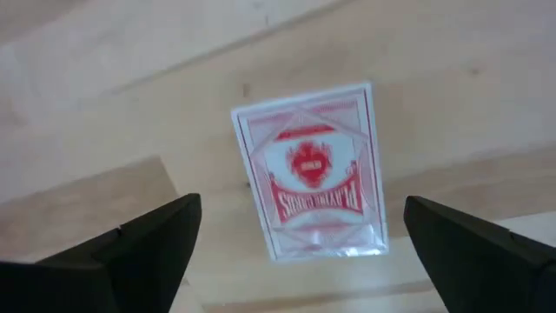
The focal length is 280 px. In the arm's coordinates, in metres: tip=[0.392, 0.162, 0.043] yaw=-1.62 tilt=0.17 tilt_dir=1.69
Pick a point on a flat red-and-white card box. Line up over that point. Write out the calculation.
Flat red-and-white card box: pixel (313, 171)
Going straight down, the gripper lands at: (314, 156)
Error right in the image: about 0.000 m
Error up in the image: about -0.010 m
Image right, in the arm's axes = (cos(yaw), sin(yaw)) = (cos(-1.62), sin(-1.62)) = (-0.049, -0.999)
Image up, in the arm's axes = (-sin(yaw), cos(yaw)) = (0.999, -0.049)
Move = error right * image right + error up * image up = 0.000 * (-0.049, -0.999) + (-0.010) * (0.999, -0.049) = (-0.010, 0.000) m
Target = tip + move = (0.392, 0.162) + (-0.010, 0.000) = (0.382, 0.162) m
Length of the move = sqrt((-0.010)^2 + 0.000^2) = 0.010 m
Lined up before the move (within 0.02 m)? 0.010 < 0.02, so yes
